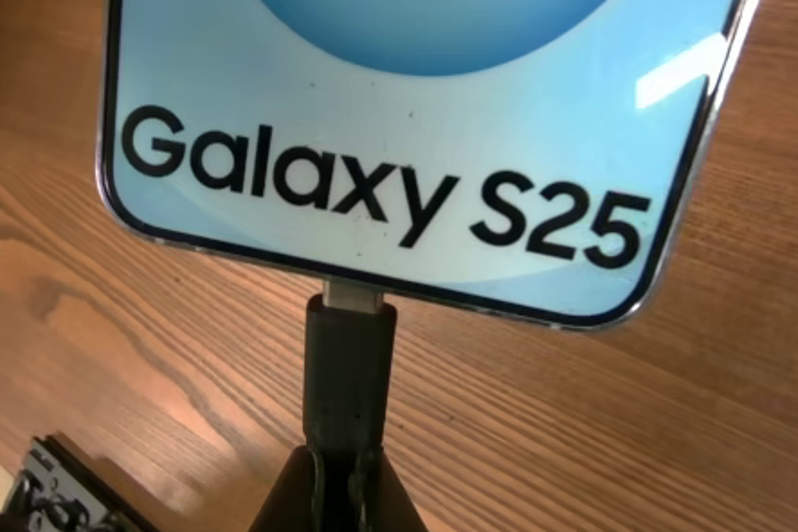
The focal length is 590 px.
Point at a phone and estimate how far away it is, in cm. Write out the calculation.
Location: (399, 98)
Endpoints: (99, 132), (710, 132)
Span in the image = 710 - 99 = 611 px
Real span ≈ 7.4 cm
Depth = focal length · real span / span in the image = 590 · 7.4 / 611 = 7.1 cm
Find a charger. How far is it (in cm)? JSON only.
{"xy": [350, 365], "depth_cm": 8.5}
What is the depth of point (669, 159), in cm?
6.6
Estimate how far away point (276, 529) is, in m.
0.065
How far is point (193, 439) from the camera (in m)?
0.464
